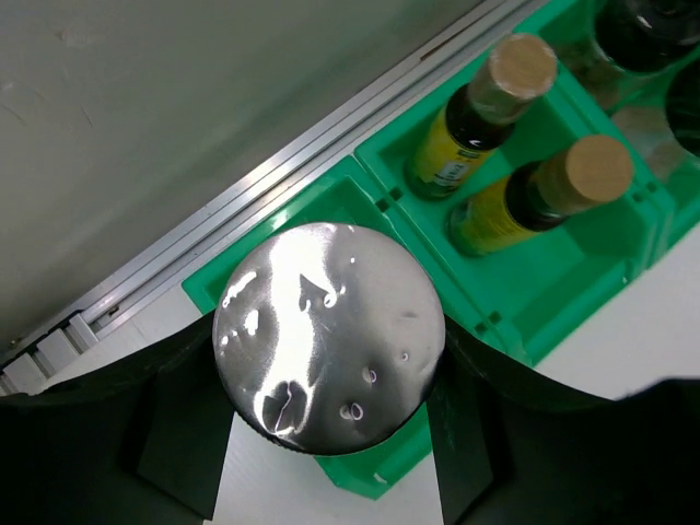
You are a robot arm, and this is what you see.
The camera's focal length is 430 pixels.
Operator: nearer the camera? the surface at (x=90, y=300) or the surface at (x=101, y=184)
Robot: surface at (x=101, y=184)
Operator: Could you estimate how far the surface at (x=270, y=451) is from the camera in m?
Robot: 0.31
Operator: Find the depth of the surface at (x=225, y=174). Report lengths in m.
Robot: 0.35
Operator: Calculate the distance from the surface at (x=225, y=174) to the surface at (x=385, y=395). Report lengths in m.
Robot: 0.29
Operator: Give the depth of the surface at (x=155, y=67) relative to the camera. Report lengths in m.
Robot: 0.20
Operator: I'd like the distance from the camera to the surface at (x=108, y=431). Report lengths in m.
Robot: 0.07
